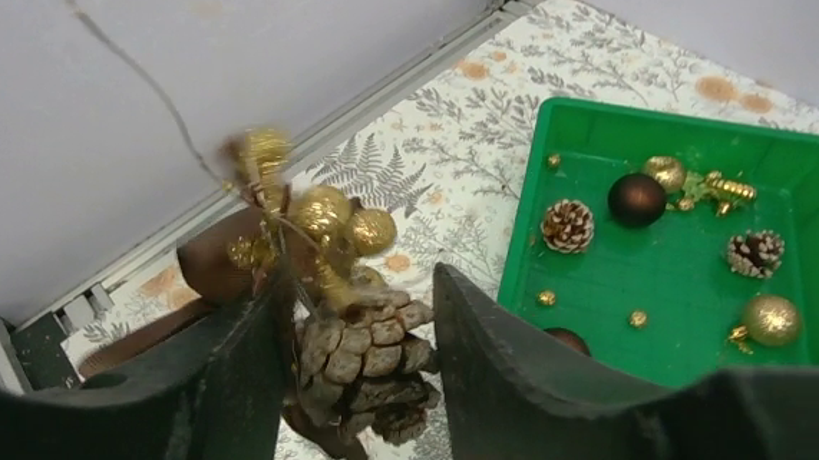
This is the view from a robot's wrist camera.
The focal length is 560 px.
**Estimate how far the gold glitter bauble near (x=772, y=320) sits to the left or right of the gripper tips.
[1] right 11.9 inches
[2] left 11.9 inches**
[1] right 11.9 inches

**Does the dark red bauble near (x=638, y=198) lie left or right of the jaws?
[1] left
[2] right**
[2] right

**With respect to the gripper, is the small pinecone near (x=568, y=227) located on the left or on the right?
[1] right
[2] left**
[1] right

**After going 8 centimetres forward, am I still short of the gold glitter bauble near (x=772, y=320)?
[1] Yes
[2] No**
[1] Yes

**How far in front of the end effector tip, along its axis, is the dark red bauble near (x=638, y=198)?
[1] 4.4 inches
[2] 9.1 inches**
[2] 9.1 inches

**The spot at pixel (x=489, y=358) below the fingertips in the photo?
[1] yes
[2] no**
[1] yes

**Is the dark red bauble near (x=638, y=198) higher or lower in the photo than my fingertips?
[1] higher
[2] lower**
[1] higher

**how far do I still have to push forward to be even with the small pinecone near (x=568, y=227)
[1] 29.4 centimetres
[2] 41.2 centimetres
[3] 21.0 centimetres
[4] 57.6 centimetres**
[3] 21.0 centimetres

